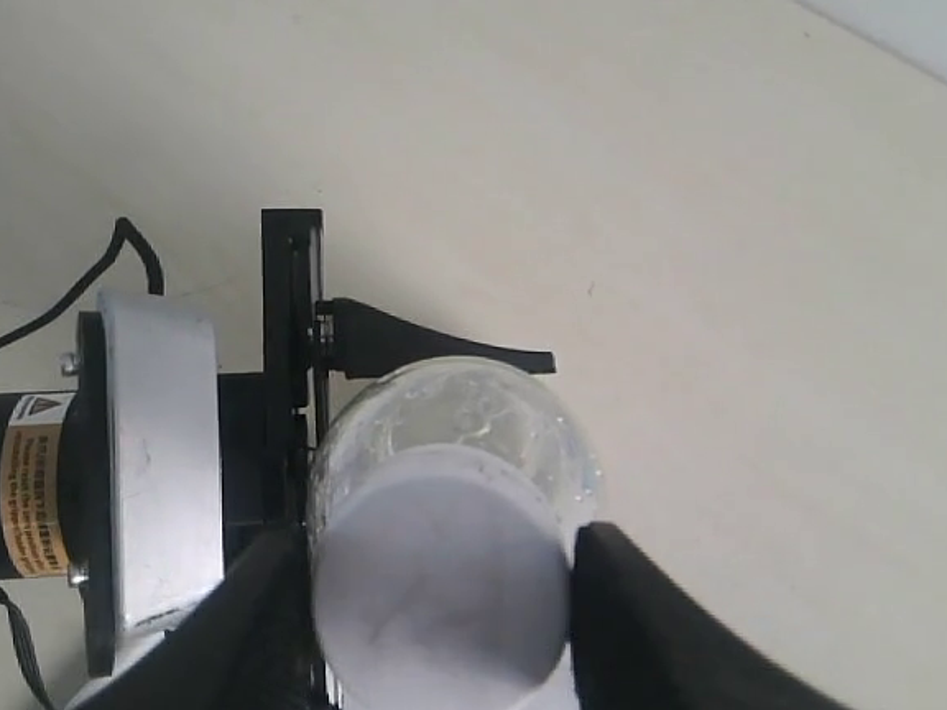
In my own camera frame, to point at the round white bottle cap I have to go up.
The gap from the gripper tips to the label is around 6.2 inches.
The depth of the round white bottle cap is 4.2 inches.
